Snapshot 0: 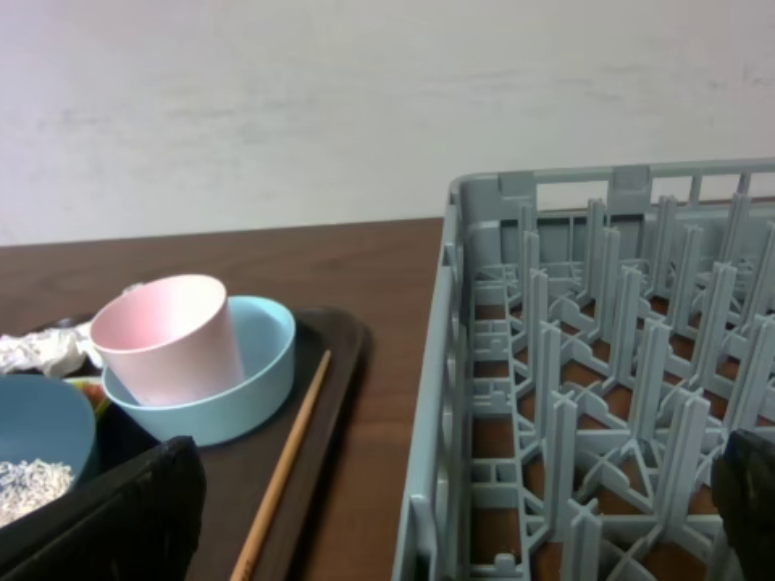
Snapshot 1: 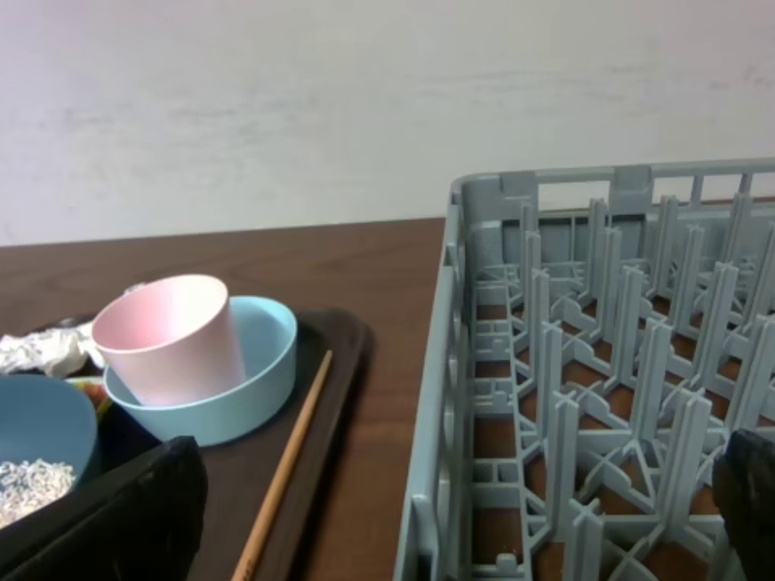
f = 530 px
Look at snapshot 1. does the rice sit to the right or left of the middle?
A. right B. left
B. left

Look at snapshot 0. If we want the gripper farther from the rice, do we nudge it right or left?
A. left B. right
B. right

